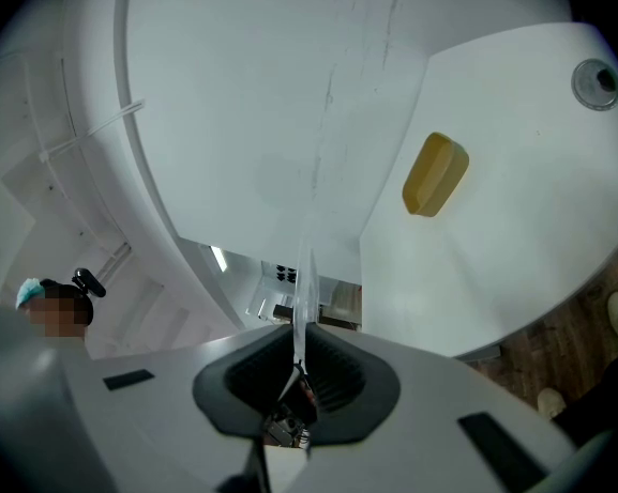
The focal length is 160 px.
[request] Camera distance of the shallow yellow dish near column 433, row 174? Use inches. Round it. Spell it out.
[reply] twelve inches
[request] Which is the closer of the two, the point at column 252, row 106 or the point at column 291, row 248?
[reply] the point at column 252, row 106
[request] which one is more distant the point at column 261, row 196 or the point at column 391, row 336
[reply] the point at column 261, row 196
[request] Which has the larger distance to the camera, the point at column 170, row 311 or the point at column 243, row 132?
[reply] the point at column 170, row 311
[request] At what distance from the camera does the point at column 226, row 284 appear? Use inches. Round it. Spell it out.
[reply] one hundred fifty-four inches
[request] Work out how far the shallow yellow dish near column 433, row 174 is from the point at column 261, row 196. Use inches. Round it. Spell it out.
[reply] twenty-seven inches
